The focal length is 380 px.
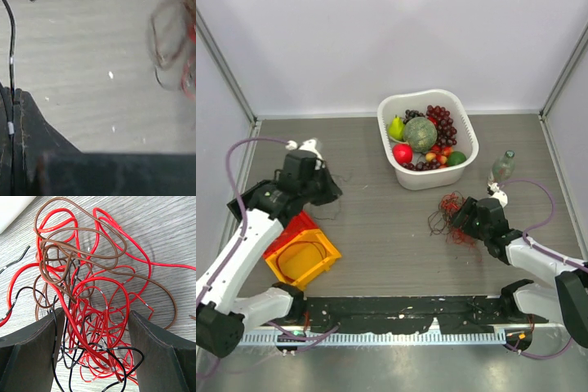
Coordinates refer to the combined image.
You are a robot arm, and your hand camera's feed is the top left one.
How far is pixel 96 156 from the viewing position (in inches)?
1.44

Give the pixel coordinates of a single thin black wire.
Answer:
(13, 29)

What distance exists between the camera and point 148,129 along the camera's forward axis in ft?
1.550

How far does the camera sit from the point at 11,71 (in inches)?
13.99

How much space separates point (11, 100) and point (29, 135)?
0.033 metres

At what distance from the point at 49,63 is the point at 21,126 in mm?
282

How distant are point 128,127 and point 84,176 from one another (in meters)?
0.422

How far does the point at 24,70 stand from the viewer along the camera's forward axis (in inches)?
14.28

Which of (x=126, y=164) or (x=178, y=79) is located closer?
(x=126, y=164)

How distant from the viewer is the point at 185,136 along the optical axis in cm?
51.1

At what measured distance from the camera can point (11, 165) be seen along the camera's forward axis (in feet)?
0.277

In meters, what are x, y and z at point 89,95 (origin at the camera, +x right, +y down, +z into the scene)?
(-0.010, -0.003, 0.414)

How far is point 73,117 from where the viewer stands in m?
0.408

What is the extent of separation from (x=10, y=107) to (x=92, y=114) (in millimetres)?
308

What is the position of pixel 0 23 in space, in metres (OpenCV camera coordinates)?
(-0.090, -0.069, 0.338)

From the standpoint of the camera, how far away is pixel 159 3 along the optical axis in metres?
0.441
